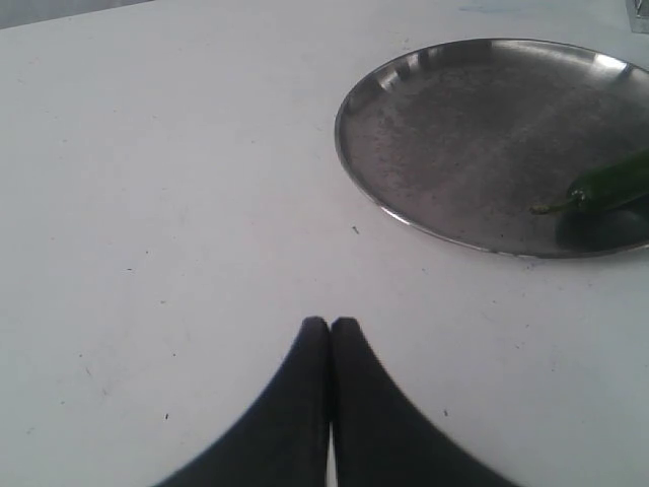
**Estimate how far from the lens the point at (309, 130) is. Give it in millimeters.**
392 millimeters from the camera.

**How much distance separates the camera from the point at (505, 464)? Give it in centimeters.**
20.0 centimeters.

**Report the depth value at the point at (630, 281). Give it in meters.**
Somewhere near 0.262 meters.

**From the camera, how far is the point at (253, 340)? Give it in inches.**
It's 9.9 inches away.

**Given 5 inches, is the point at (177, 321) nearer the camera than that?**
Nope

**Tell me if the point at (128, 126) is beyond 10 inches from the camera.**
Yep

